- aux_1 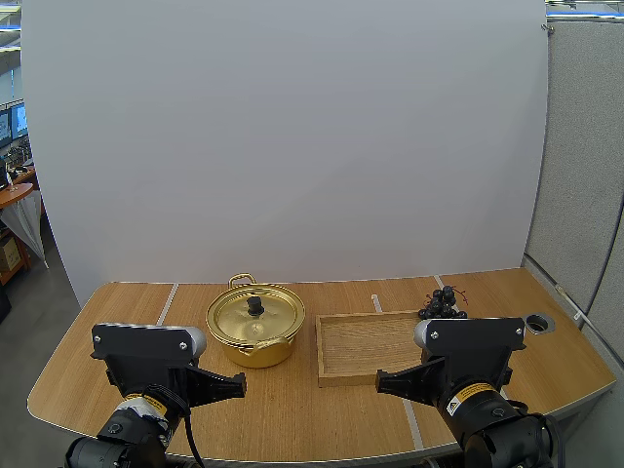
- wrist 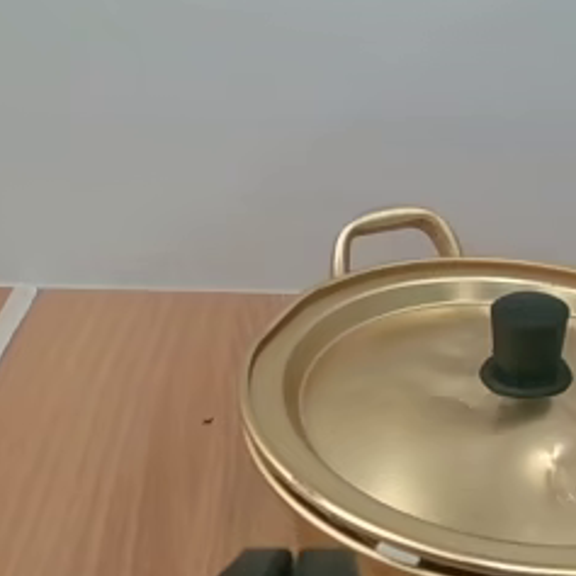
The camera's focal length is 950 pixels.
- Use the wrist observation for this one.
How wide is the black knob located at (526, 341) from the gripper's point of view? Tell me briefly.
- That'd be about 2.1 centimeters.
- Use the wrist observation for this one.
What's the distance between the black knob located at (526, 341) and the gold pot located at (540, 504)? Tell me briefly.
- It comes to 5.1 centimeters.
